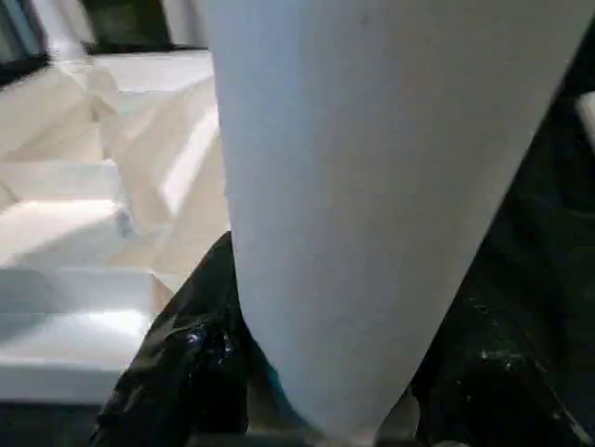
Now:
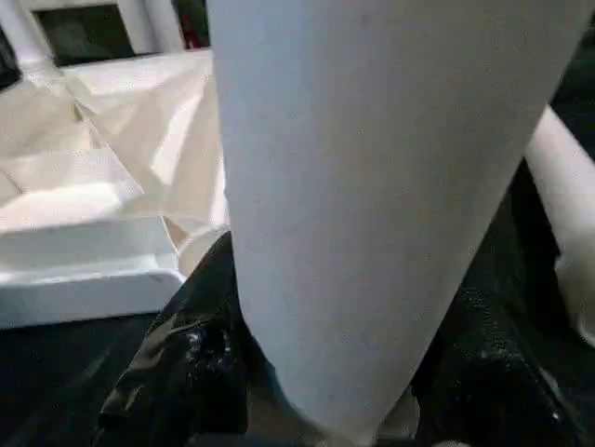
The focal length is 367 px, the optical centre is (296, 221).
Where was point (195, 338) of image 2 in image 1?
on the gripper
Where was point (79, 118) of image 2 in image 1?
[95, 119]
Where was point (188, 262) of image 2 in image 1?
hidden
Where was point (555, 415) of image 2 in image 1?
on the gripper
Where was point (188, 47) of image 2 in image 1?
hidden
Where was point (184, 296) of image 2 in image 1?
on the gripper
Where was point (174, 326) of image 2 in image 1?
on the gripper
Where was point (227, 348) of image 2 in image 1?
on the gripper
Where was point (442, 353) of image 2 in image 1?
on the gripper
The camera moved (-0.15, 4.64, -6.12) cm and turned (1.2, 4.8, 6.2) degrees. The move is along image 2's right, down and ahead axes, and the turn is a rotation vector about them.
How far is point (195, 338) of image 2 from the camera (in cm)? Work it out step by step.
In image 1: it moves with the camera, so can't triangulate
Depth ≈ 6.4 cm
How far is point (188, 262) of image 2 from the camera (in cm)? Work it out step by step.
In image 1: hidden, so can't triangulate
Depth ≈ 23.5 cm
